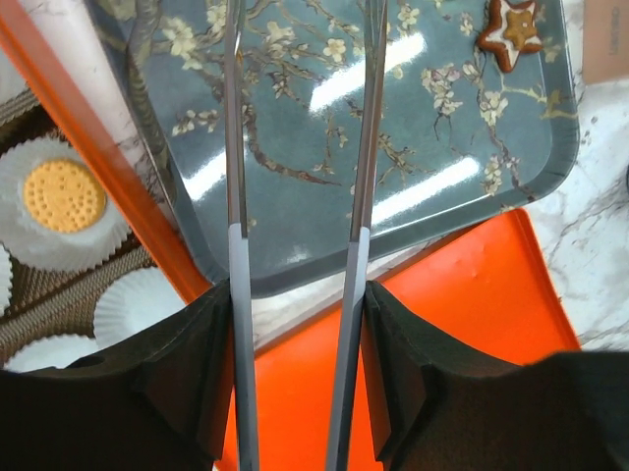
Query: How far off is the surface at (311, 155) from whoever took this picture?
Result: I'd estimate 27.9 centimetres.
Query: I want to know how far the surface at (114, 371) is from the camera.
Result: 6.2 centimetres.
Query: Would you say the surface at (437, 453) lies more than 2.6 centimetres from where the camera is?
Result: Yep.
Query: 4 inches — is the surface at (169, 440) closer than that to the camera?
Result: Yep.
